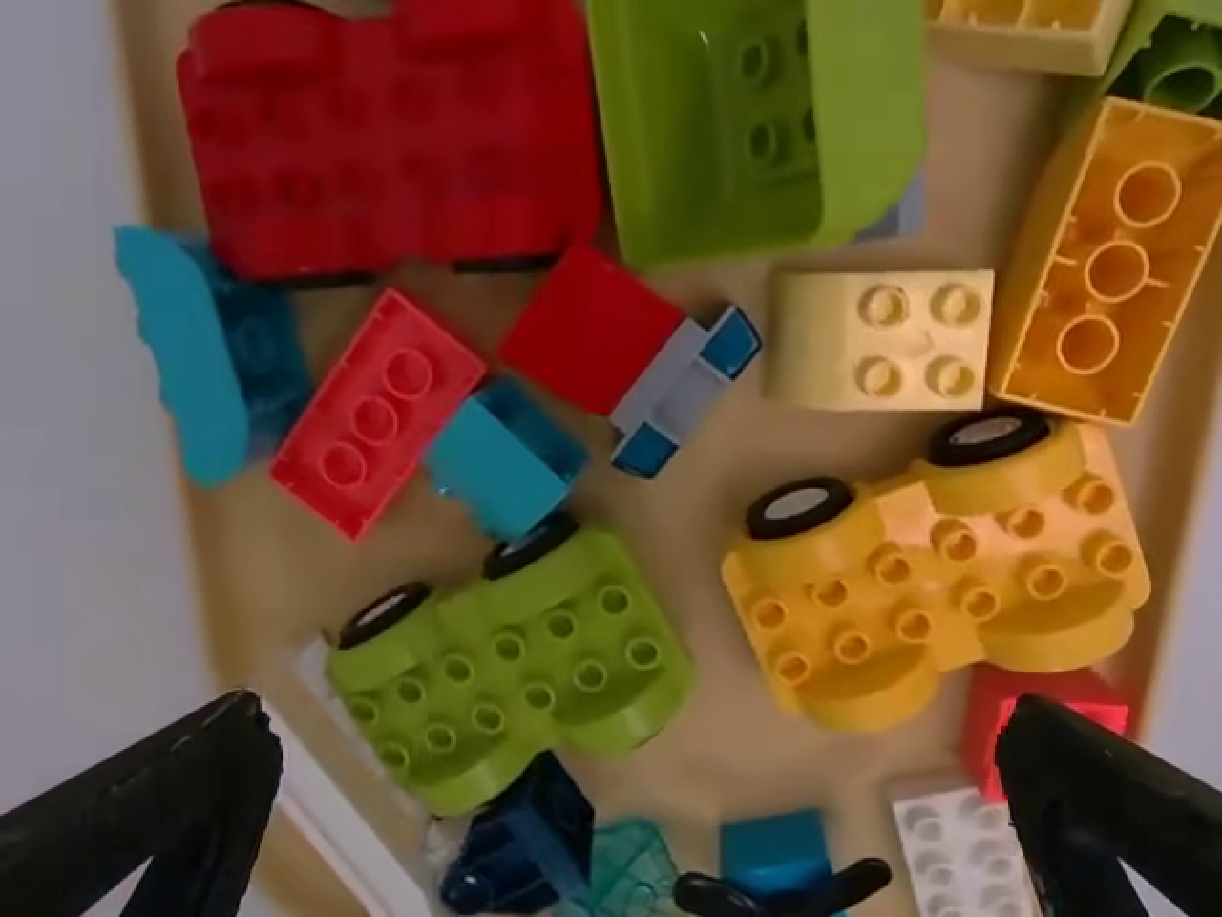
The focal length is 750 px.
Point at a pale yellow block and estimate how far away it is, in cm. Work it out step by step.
Pixel: (881, 342)
Edge pixels: (770, 340), (988, 340)
Apparent size = 988 - 770 = 218 px
Actual size ≈ 5.0 cm
Depth = focal length · actual size / apparent size = 750 · 5.0 / 218 = 17.2 cm
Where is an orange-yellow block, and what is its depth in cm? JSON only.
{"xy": [1112, 268], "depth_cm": 16.2}
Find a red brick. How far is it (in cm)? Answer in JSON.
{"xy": [379, 413], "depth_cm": 19.7}
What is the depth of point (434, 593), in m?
0.210
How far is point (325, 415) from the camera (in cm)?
19.7
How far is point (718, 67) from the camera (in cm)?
17.1
